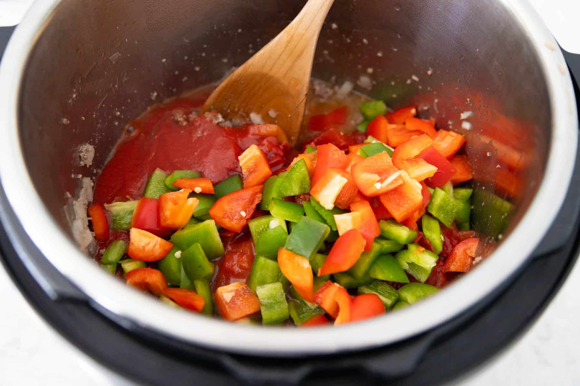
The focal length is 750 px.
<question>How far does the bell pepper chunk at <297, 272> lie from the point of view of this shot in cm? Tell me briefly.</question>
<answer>About 36.9 centimetres.</answer>
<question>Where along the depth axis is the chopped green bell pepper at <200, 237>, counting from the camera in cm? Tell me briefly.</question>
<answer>39.2 centimetres or so.</answer>
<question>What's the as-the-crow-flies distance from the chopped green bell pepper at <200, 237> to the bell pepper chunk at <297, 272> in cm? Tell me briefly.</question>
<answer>My estimate is 5.8 centimetres.</answer>
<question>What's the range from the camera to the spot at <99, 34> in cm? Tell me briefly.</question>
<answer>40.5 centimetres.</answer>
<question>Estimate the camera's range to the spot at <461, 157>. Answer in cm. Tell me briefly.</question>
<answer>Maybe 43.9 centimetres.</answer>
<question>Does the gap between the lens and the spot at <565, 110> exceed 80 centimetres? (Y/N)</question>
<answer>N</answer>
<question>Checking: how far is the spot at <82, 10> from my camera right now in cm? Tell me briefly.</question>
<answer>38.4 centimetres, roughly.</answer>
